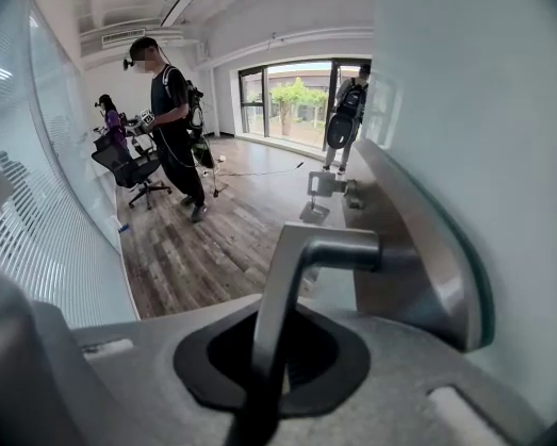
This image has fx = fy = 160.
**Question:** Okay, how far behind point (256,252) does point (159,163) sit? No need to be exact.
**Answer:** 1 ft

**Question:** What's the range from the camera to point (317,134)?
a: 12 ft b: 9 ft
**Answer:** b: 9 ft

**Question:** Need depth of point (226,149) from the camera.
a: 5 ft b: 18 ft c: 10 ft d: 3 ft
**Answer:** c: 10 ft

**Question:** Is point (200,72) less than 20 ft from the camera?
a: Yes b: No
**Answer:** a: Yes

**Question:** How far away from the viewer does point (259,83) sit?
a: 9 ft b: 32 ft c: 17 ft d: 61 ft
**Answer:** a: 9 ft

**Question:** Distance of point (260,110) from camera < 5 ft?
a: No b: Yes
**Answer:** a: No

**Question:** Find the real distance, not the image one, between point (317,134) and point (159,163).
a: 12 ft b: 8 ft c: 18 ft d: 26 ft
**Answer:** b: 8 ft

